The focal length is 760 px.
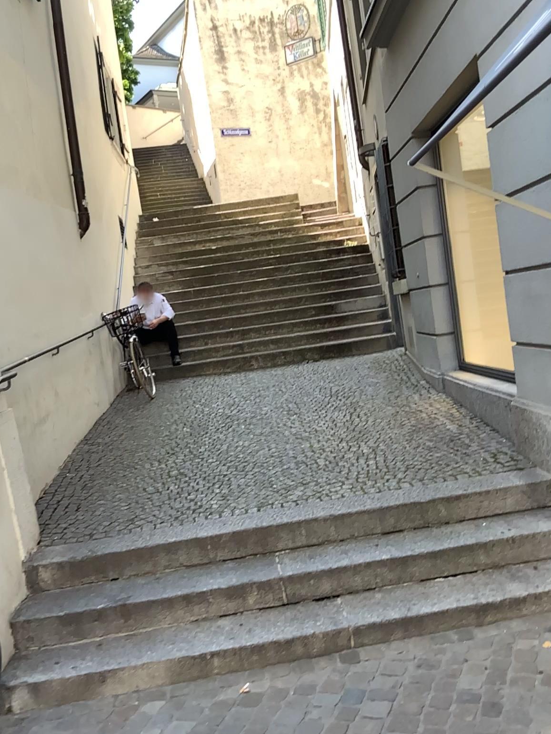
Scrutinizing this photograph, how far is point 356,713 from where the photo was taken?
2.76 meters

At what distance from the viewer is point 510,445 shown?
4565 mm

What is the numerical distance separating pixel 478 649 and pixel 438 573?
541 millimetres

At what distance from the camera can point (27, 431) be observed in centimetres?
449

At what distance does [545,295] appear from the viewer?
11.9ft

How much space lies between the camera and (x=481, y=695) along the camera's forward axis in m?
2.75

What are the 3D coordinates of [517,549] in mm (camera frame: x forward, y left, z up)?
(3645, -1150, -866)

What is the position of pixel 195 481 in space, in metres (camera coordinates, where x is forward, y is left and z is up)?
(4.70, 0.49, -0.70)

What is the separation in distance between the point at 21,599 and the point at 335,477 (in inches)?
71.4

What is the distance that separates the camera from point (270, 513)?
396 centimetres

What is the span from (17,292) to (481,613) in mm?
3337

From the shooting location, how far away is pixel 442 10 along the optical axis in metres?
4.63

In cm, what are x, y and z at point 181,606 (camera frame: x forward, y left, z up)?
(353, 43, -110)

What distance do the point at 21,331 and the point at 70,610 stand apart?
6.44 feet

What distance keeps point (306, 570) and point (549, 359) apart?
157 cm

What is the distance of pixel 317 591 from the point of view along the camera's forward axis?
3.52m

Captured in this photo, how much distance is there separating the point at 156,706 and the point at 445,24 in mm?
4024

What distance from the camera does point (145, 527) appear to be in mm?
3999
